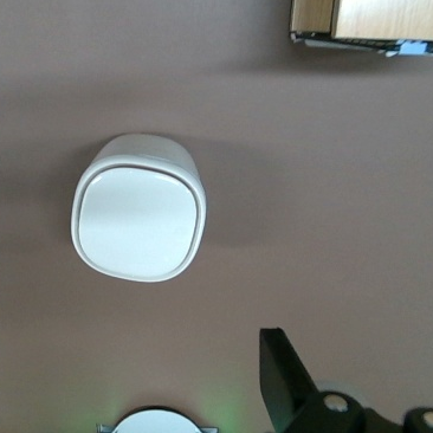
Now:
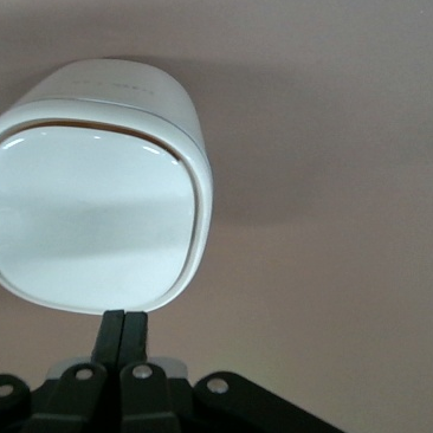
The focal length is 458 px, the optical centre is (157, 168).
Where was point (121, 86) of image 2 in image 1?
[157, 150]
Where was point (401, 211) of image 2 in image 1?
[324, 241]
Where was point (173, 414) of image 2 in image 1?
on the gripper
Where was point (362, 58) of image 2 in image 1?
[296, 142]
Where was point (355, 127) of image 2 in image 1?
[293, 184]
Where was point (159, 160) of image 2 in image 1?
[179, 189]
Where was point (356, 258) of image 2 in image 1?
[296, 273]
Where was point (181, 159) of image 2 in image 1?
[192, 190]
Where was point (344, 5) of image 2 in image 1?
[285, 111]
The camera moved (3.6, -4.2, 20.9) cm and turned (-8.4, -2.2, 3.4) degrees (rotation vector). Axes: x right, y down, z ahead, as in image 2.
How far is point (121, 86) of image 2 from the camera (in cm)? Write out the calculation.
Match in image 1: (157, 150)
Lens distortion: small
Without the rotation = (157, 150) rotated by (8.4, 2.2, -3.4) degrees = (172, 81)
Shift in x = 172 - 121 = 51 px
Pixels from centre = 172 - 157 = 15 px
Depth = (focal length × move right - pixels from centre × move ahead) / shift = (458 × 3.6 - 15 × 20.9) / 51 = (1648.8 - 313.5) / 51 = 1335.3 / 51 = 26.2 cm
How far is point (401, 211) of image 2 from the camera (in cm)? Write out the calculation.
Match in image 1: (324, 241)
Lens distortion: small
Without the rotation = (324, 241) rotated by (8.4, 2.2, -3.4) degrees = (344, 163)
Shift in x = 344 - 401 = -57 px
Pixels from centre = 344 - 157 = 187 px
Depth = (focal length × move right - pixels from centre × move ahead) / shift = (458 × 3.6 - 187 × 20.9) / (-57) = (1648.8 - 3908.3) / (-57) = -2259.5 / (-57) = 39.6 cm
